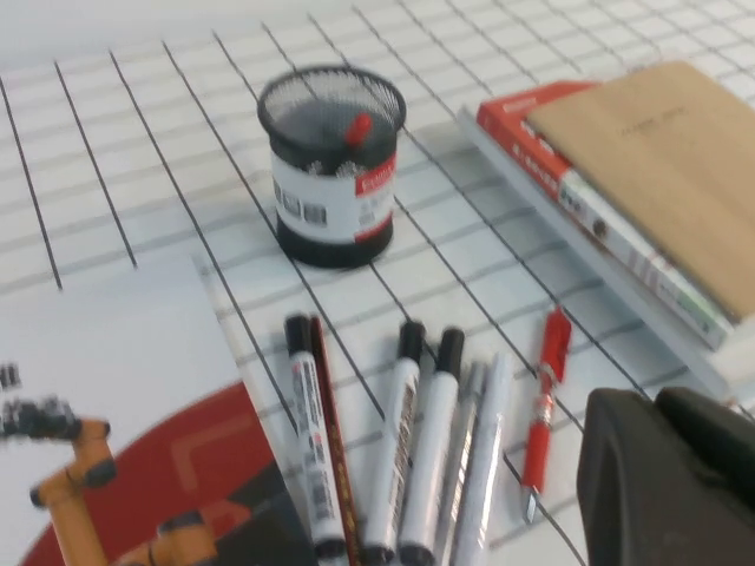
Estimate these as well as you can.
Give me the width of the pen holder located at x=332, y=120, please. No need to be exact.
0.08 m
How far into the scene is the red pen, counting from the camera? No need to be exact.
0.44 m
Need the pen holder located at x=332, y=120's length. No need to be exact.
0.13 m
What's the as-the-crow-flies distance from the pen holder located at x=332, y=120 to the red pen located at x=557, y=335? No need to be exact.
0.21 m
